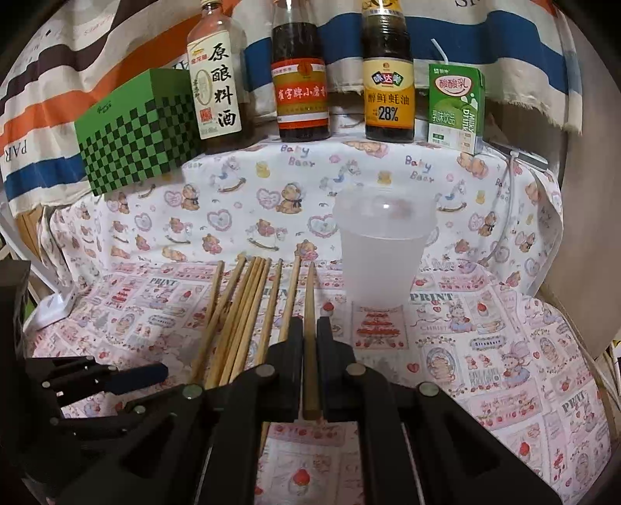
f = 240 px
Q1. From where the camera stands, is the frosted cup located at <382, 253> or point <441, 256> closer?
A1. The frosted cup located at <382, 253>

Q2. Tell me how far into the scene point <458, 100> sits, measured from the camera.
A2. 18.2 centimeters

Q3. How big is the depth gap between point <179, 232> and point <483, 162>?
A3. 9.7 centimeters

Q4. From the viewpoint of this shot, is point <363, 219> under 8 centimeters away? Yes or no?
A4. No

Q5. Looking at this photo, what's the depth of point <131, 304>?
A5. 25.7 centimeters

Q6. Range to point <376, 250>?
A6. 18.5 centimeters

